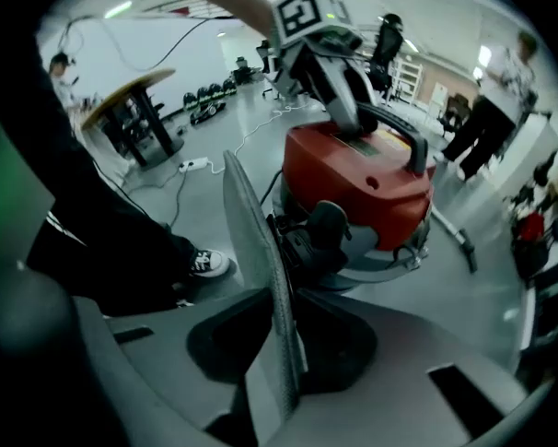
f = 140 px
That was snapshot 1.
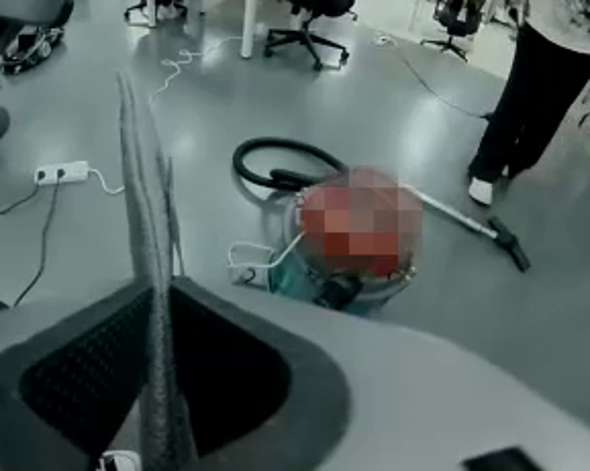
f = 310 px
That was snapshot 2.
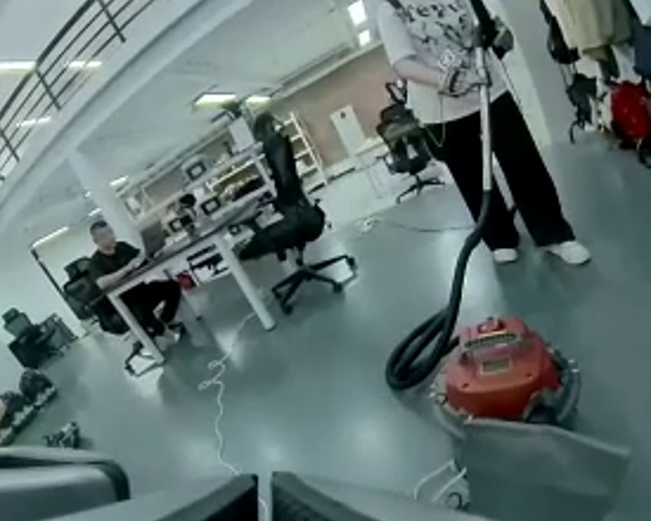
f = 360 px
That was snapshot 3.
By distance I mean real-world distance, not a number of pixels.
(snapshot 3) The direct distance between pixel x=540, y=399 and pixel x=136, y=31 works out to 437.9 cm.
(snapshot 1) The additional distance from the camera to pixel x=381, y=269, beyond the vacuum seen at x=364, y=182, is 5.6 cm.
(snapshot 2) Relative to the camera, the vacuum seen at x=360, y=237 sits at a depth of 67.2 cm.
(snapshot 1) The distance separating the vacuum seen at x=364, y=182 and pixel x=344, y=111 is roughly 9.7 cm.
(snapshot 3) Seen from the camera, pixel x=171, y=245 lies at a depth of 258.5 cm.
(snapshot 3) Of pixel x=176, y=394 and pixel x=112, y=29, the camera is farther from pixel x=112, y=29.
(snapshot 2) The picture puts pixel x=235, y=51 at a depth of 207.4 cm.
